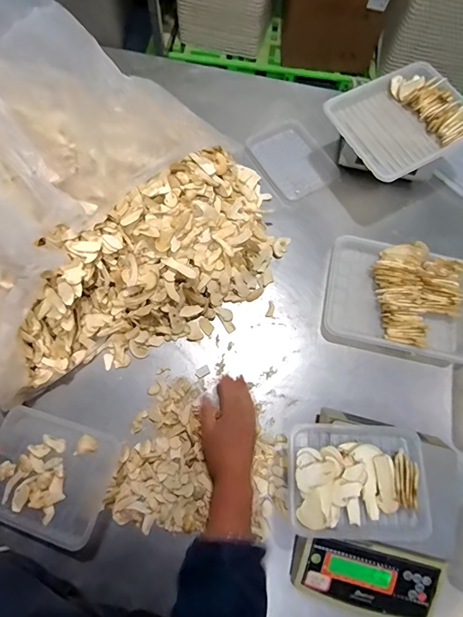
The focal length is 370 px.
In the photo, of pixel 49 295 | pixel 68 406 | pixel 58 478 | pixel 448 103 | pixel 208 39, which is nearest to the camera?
pixel 58 478

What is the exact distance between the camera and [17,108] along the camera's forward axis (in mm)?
588

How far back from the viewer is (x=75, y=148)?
0.605 m

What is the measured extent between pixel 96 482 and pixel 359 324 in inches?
19.67

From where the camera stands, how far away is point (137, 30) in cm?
187.6

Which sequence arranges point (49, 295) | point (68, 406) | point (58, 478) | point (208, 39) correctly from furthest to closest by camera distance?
point (208, 39), point (68, 406), point (49, 295), point (58, 478)

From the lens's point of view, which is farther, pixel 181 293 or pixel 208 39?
pixel 208 39

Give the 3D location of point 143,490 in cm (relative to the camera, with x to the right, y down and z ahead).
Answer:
(-13.4, 27.9, 56.8)

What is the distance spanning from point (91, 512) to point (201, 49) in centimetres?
210.0

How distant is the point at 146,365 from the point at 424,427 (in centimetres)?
47.8

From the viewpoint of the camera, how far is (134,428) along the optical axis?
0.603 meters

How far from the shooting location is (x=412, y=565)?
0.493 m

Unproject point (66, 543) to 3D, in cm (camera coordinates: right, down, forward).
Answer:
(-20.3, 28.9, 45.5)

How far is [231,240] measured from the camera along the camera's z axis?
0.667 metres

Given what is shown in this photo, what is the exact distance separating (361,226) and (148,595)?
75.0 cm

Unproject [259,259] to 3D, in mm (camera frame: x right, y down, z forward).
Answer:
(52, -93, 699)

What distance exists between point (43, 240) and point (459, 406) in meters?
0.785

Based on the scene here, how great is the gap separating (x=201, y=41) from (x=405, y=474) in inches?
82.75

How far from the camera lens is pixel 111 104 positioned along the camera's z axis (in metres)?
0.653

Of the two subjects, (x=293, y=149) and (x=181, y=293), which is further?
(x=293, y=149)

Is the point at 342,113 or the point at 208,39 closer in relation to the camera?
the point at 342,113

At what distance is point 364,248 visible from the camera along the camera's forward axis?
0.732 metres

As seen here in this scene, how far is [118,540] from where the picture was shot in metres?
0.572
